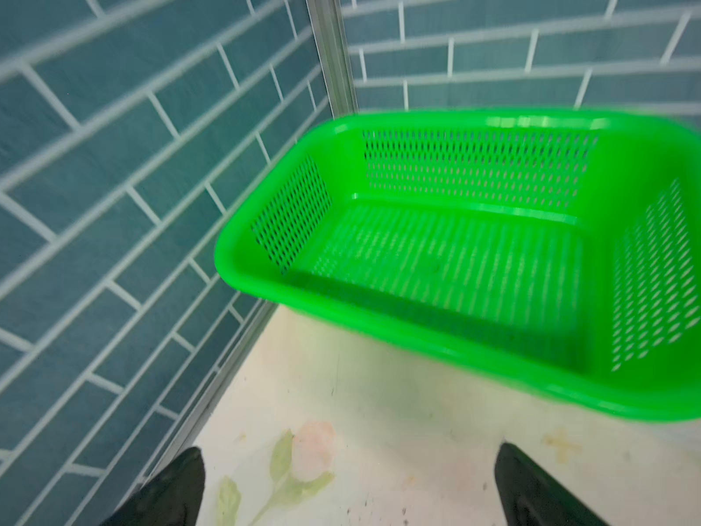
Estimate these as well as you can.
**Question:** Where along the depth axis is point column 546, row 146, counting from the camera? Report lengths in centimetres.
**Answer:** 30.1

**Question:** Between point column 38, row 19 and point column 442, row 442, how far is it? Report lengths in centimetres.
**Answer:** 38.4

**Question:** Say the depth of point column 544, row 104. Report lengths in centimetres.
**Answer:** 37.9

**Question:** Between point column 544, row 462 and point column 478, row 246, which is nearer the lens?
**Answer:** point column 544, row 462

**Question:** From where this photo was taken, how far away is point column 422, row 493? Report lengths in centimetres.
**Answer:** 21.0

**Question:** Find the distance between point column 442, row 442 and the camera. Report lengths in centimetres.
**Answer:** 22.8

